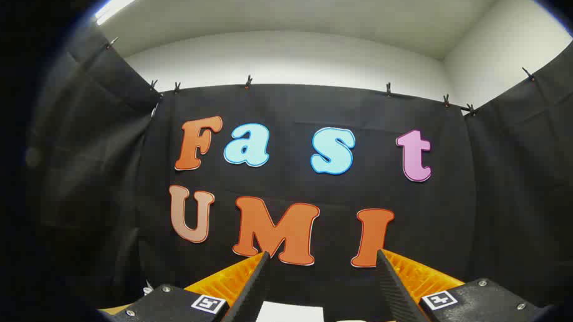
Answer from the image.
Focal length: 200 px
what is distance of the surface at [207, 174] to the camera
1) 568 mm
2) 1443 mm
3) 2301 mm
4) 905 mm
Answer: 4)
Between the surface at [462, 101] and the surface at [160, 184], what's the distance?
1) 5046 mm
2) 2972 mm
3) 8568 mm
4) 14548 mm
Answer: 2)
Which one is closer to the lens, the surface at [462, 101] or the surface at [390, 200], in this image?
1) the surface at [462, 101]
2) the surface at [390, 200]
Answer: 2)
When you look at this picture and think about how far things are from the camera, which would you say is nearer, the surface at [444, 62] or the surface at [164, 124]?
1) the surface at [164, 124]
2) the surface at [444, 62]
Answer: 1)
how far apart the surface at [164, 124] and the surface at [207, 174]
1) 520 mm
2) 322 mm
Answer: 1)
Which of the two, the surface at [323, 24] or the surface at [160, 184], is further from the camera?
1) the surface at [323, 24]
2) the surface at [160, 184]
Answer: 1)
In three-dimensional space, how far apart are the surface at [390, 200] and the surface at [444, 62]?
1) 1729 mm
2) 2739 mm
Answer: 2)
